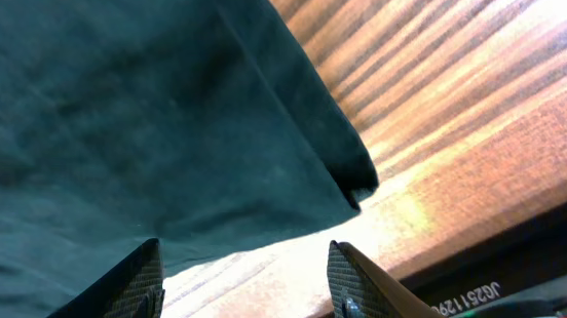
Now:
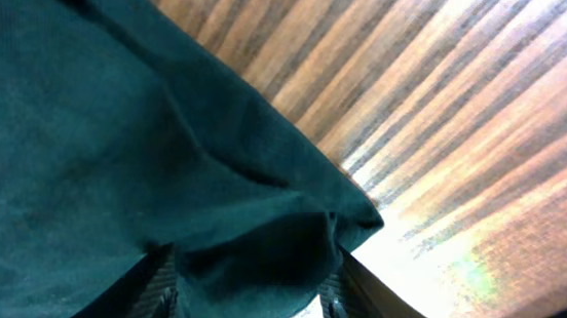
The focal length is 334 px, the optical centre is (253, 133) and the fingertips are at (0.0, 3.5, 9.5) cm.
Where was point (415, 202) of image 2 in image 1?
[386, 131]
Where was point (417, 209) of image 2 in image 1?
[387, 138]
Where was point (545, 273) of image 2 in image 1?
[473, 206]
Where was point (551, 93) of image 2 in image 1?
[504, 45]
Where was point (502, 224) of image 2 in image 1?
[450, 159]
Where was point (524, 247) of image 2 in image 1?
[462, 182]
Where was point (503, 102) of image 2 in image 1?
[468, 48]
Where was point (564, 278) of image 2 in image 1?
[486, 212]
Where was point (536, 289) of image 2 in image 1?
[464, 221]
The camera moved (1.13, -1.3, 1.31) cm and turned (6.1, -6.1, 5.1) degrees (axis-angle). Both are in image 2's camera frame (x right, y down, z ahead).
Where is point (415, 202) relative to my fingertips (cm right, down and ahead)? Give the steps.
Same point in image 1: (386, 131)
Lens distortion: small
Corrected for the turn = (386, 131) rotated by (-6.1, 6.1, -5.1) degrees = (431, 153)
Parallax in y = 153 − 202 = -49 px
Pixels from centre = 153 − 133 = 20 px
Depth = (focal length × move down − pixels from centre × move ahead) / parallax = (334 × (-1.3) − 20 × 1.31) / (-49) = (-434.2 − 26.2) / (-49) = -460.4 / (-49) = 9.4 cm
Right of the camera = (x − centre x) × depth / focal length = (415 − 253) × 9.4 / 334 = 4.6 cm
Down from the camera = (y − centre y) × depth / focal length = (202 − 133) × 9.4 / 334 = 1.9 cm
Offset = (right, down, depth) − fingertips = (4.6, 1.9, 9.4) − (0.0, 3.5, 9.5) = (4.6, -1.6, -0.1) cm
Would the fingertips close on that exact spot? maybe
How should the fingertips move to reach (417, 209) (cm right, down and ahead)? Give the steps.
Same point in image 1: (387, 138)
Lens distortion: small
Corrected for the turn = (387, 138) rotated by (-6.1, 6.1, -5.1) degrees = (433, 161)
Parallax in y = 161 − 209 = -48 px
Pixels from centre = 161 − 133 = 28 px
Depth = (focal length × move down − pixels from centre × move ahead) / parallax = (334 × (-1.3) − 28 × 1.31) / (-48) = (-434.2 − 36.68) / (-48) = -470.88 / (-48) = 9.8 cm
Right of the camera = (x − centre x) × depth / focal length = (417 − 253) × 9.8 / 334 = 4.8 cm
Down from the camera = (y − centre y) × depth / focal length = (209 − 133) × 9.8 / 334 = 2.2 cm
Offset = (right, down, depth) − fingertips = (4.8, 2.2, 9.8) − (0.0, 3.5, 9.5) = (4.8, -1.3, 0.3) cm
Would the fingertips close on that exact spot? maybe
